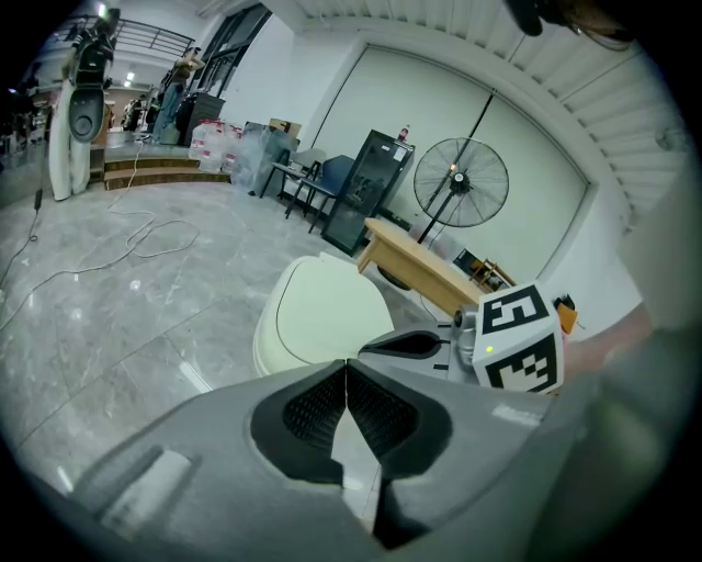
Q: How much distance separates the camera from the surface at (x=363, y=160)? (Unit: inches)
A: about 46 inches
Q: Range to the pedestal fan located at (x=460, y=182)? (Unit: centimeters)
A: about 109 centimeters
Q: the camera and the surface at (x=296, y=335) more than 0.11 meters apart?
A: yes
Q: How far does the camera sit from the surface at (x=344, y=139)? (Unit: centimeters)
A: about 176 centimeters
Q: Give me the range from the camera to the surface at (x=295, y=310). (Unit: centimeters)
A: about 22 centimeters
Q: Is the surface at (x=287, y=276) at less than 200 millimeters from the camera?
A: no
